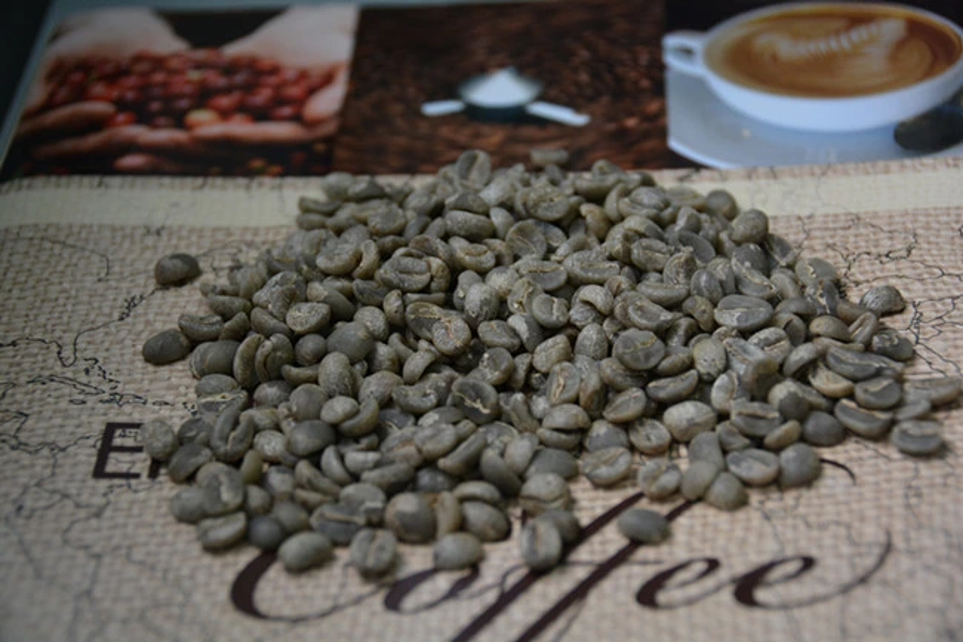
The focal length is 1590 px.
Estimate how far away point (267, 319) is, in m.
0.330
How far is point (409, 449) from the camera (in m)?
0.306
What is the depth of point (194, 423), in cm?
31.7
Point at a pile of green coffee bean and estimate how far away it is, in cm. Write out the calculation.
Pixel: (516, 365)
Edges: (142, 430), (907, 341)
Apparent size = √((907 - 142)² + (430 - 341)²) = 770 px
True size ≈ 15.5 cm
Depth = focal length · true size / apparent size = 1590 · 15.5 / 770 = 32.0 cm
